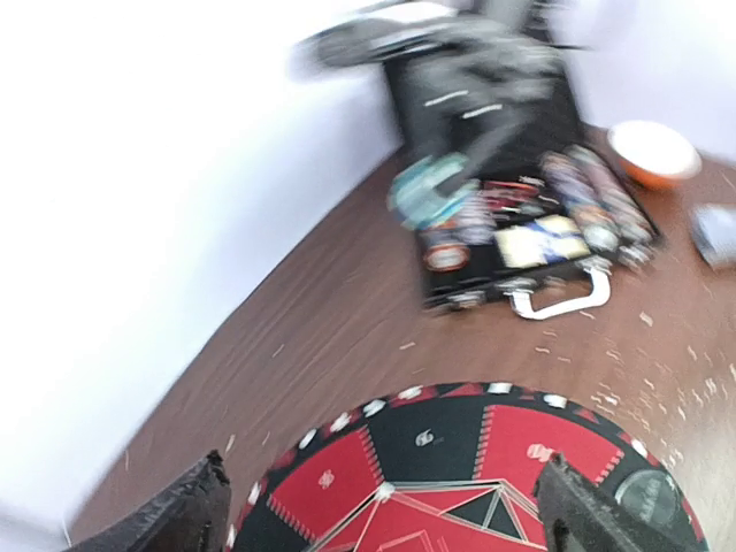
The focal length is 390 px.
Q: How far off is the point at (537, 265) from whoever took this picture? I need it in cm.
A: 40.9 cm
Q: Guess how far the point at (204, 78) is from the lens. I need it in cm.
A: 44.3 cm
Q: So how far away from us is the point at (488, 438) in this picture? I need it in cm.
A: 33.7 cm
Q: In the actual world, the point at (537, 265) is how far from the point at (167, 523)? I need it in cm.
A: 41.8 cm
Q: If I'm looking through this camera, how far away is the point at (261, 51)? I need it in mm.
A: 486 mm
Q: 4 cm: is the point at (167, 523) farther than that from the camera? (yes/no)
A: yes
